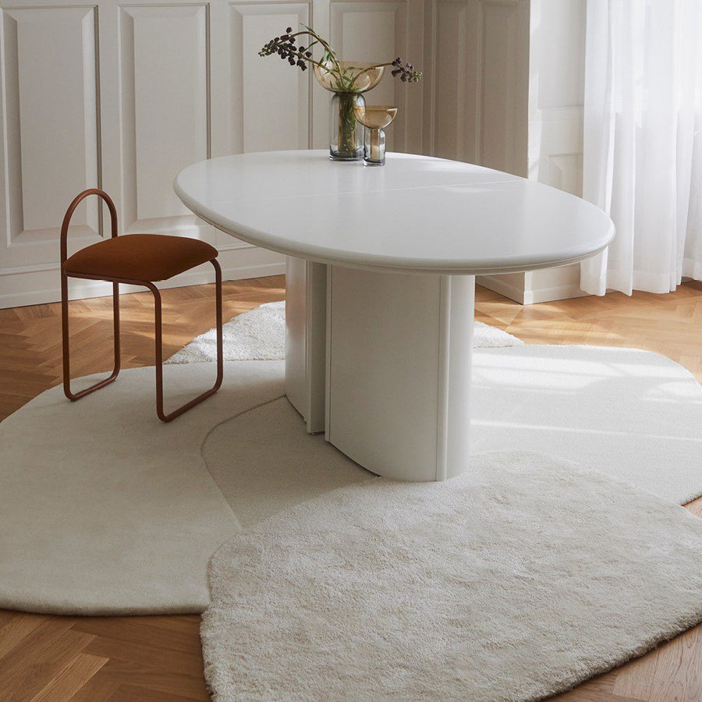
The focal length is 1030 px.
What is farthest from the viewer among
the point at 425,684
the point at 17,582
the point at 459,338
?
the point at 459,338

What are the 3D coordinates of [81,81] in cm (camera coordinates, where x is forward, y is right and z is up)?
(402, -105, 105)

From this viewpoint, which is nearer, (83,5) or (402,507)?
(402,507)

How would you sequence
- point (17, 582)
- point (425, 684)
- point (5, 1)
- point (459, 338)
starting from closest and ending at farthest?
point (425, 684) → point (17, 582) → point (459, 338) → point (5, 1)

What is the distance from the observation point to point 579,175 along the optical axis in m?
4.16

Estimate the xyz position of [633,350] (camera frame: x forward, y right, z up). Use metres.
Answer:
(3.58, 0.98, 0.00)

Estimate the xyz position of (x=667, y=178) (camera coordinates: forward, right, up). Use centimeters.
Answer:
(405, 124, 68)

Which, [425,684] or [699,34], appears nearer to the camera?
[425,684]

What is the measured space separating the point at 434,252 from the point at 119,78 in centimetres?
251

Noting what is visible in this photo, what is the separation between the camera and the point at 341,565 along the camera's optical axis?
217cm

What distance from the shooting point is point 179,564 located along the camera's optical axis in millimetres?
2182

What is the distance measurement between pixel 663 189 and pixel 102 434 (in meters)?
2.44

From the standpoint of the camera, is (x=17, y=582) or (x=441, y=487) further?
(x=441, y=487)

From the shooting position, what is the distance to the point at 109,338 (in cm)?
370

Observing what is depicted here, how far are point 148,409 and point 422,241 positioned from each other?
49.5 inches

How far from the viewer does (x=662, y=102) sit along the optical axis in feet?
13.0

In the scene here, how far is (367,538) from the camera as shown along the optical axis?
2279 millimetres

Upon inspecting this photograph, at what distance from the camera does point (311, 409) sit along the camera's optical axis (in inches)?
111

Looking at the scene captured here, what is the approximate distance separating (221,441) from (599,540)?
1061 millimetres

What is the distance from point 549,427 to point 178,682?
1.45 metres

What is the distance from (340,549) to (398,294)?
2.03 ft

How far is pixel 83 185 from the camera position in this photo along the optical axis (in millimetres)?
4121

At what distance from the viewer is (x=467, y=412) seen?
2574 mm
